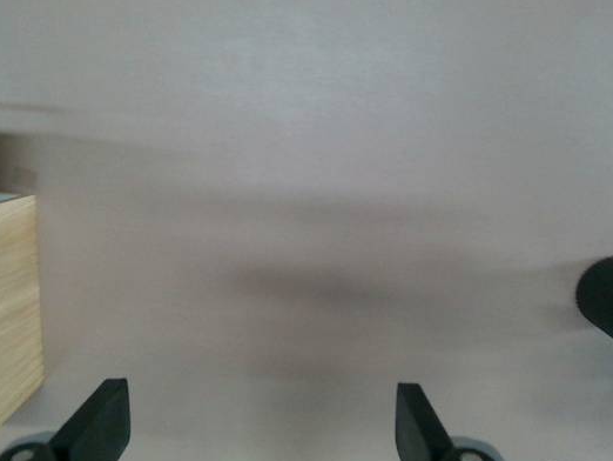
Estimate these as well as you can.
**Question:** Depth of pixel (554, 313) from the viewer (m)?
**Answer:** It's 0.579m away.

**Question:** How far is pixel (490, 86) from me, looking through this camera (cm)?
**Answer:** It's 51.3cm away.

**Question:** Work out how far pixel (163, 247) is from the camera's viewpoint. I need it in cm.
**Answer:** Approximately 55.8cm.

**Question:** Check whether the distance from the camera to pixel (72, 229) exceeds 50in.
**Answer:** Nope

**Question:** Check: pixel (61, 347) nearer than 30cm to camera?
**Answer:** Nope

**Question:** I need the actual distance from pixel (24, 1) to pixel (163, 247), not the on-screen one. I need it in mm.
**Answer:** Just about 315mm.

